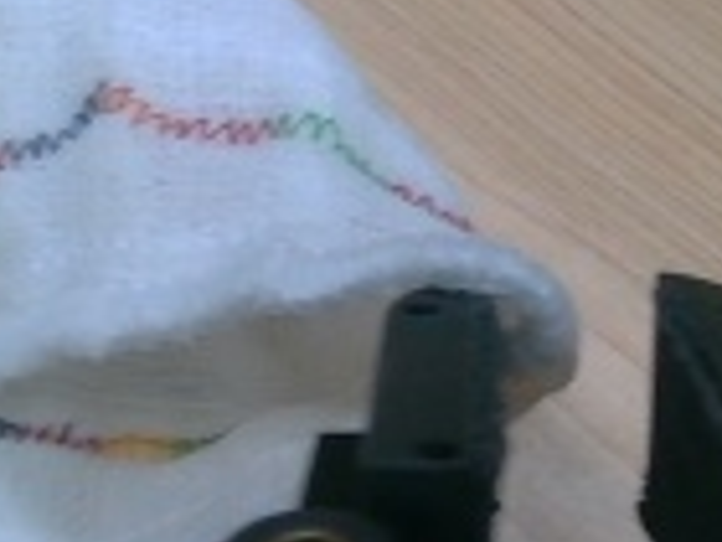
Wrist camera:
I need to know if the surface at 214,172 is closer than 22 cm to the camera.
Yes.
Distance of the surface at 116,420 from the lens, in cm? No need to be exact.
~13 cm.
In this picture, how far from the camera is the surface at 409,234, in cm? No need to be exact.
~11 cm.
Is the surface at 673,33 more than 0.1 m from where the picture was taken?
Yes.
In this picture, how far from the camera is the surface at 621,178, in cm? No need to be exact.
~19 cm.
